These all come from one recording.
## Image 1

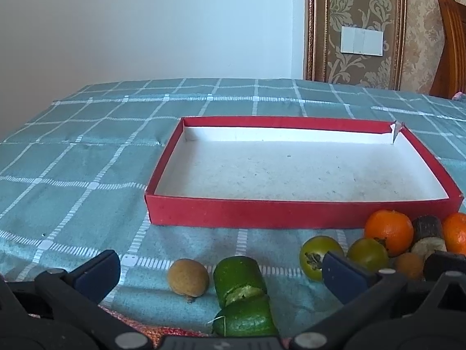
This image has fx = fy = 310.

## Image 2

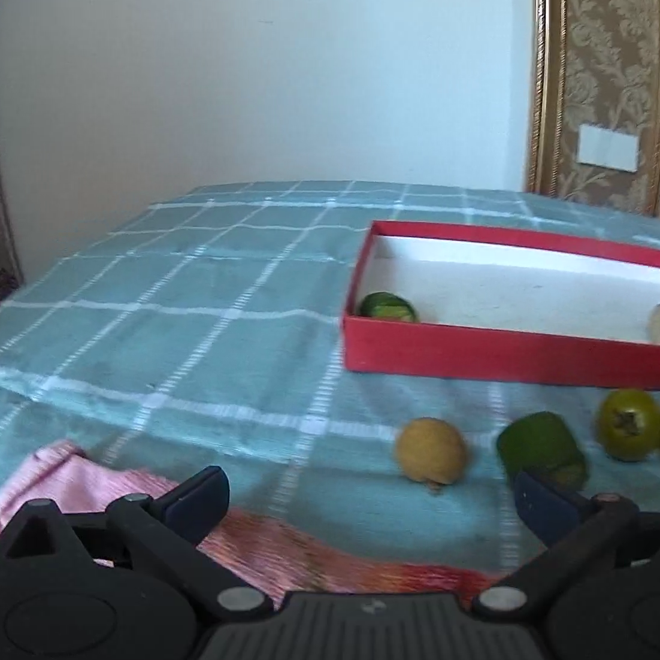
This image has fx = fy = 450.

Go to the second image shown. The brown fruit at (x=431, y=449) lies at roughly 17 cm from the camera.
